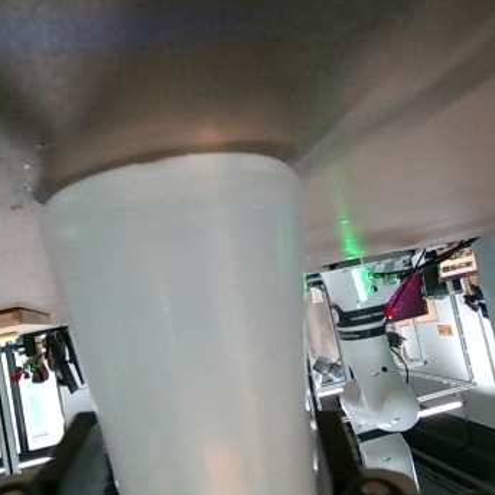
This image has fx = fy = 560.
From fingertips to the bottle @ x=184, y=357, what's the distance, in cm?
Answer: 4.9 cm
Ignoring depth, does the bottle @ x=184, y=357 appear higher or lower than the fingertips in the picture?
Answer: higher
